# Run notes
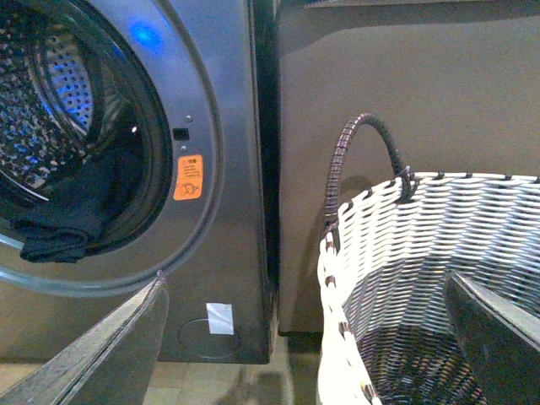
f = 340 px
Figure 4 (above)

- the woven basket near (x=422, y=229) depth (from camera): 37.7 centimetres
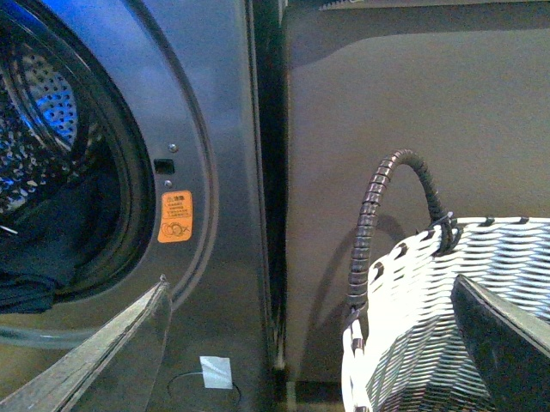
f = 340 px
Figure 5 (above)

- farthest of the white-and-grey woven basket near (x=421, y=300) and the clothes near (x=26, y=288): the clothes
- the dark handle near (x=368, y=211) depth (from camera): 20.2 centimetres
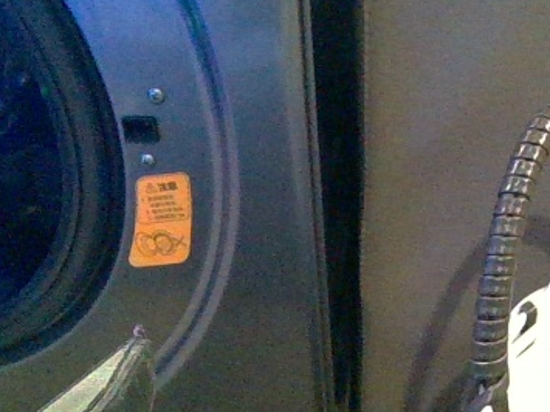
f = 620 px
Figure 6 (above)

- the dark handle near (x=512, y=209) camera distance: 19.4 centimetres
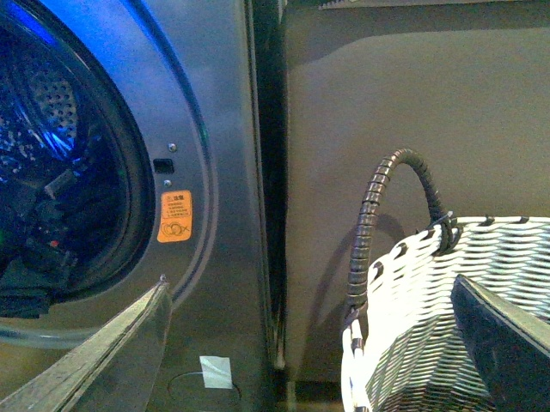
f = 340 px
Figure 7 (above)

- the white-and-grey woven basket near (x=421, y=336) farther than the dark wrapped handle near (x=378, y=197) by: 16.0 centimetres
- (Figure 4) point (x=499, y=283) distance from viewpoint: 41.0 centimetres
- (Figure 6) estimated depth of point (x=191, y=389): 41.8 centimetres
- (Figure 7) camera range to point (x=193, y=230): 35.3 centimetres
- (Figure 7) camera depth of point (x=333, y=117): 30.6 centimetres
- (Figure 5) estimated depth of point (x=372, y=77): 28.6 centimetres
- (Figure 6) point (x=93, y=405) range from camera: 8.7 centimetres
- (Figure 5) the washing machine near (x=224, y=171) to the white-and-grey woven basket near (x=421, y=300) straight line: 22.4 centimetres
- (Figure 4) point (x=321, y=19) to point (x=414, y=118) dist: 12.1 centimetres
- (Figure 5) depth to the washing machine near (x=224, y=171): 31.5 centimetres
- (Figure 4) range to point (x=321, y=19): 27.3 centimetres
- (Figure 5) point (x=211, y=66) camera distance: 26.7 centimetres
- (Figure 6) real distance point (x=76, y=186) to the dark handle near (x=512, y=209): 25.2 centimetres
